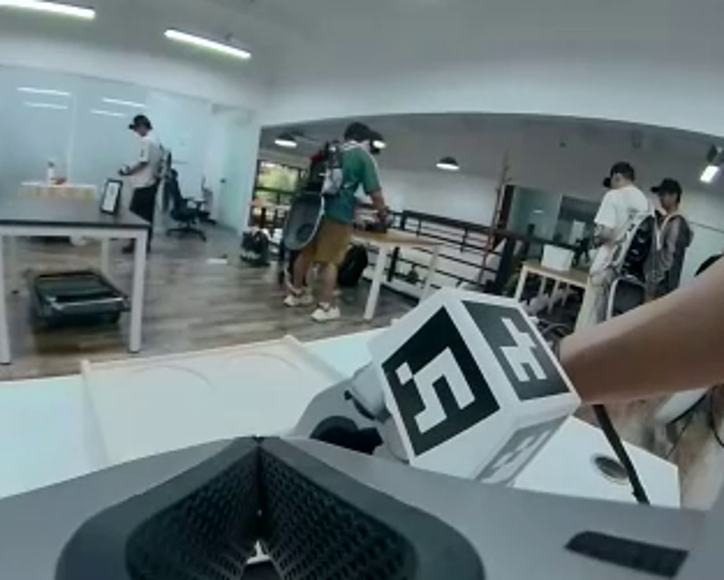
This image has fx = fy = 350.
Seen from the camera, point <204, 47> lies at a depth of 4.4 m.
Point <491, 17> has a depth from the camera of 3.1 m.
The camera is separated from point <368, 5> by 3.9 m.
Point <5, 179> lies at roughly 3.0 m from the camera.
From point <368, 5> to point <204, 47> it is 2.6 m.
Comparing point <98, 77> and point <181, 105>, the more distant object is point <181, 105>.
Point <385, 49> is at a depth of 4.0 m.
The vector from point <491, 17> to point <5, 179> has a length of 6.4 m.
